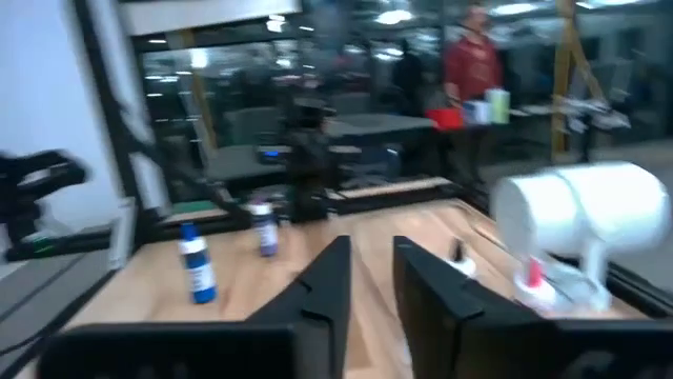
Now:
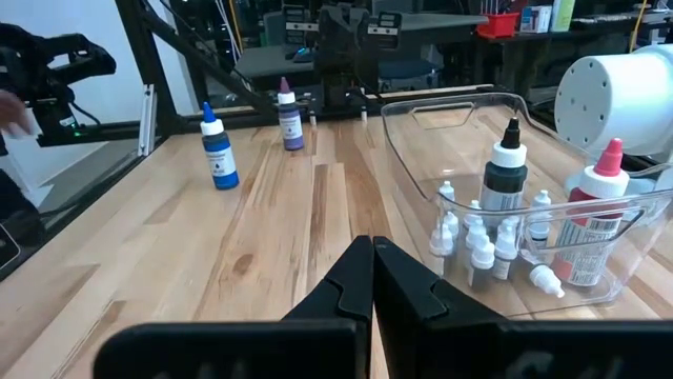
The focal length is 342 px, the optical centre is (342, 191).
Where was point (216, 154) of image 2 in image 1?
[194, 270]
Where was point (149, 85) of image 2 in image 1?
[126, 199]
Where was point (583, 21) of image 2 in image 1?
[515, 114]
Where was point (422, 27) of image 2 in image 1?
[379, 131]
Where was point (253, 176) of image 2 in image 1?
[230, 286]
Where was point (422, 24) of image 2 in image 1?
[379, 128]
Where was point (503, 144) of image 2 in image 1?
[452, 260]
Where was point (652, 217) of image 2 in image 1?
hidden
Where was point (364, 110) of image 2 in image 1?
[331, 211]
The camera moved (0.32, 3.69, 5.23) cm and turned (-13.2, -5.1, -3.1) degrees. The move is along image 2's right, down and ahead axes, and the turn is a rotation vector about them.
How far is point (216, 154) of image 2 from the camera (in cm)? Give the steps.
In image 1: (194, 270)
Lens distortion: small
Without the rotation = (194, 270) rotated by (13.2, 5.1, 3.1) degrees = (230, 182)
Parallax in y = 182 - 154 = 28 px
Pixels from centre = 182 - 191 = -9 px
Depth = (focal length * move down - pixels from centre * move ahead) / parallax = (342 * 3.69 - (-9) * 5.23) / 28 = (1261.98 - (-47.07)) / 28 = 1309.05 / 28 = 46.8 cm
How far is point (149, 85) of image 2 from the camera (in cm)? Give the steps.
In image 1: (126, 199)
Lens distortion: small
Without the rotation = (126, 199) rotated by (13.2, 5.1, 3.1) degrees = (164, 110)
Parallax in y = 110 - 85 = 25 px
Pixels from centre = 110 - 191 = -81 px
Depth = (focal length * move down - pixels from centre * move ahead) / parallax = (342 * 3.69 - (-81) * 5.23) / 25 = (1261.98 - (-423.63)) / 25 = 1685.61 / 25 = 67.4 cm
